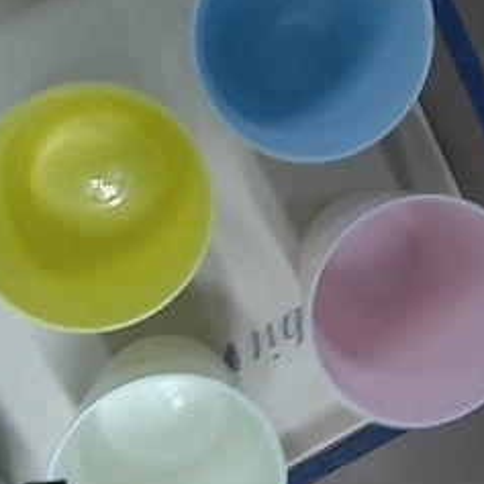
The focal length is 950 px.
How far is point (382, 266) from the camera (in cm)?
37.2
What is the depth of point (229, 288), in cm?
37.6
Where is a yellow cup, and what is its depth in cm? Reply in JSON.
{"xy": [86, 195], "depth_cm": 35.4}
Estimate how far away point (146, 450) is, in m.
0.373
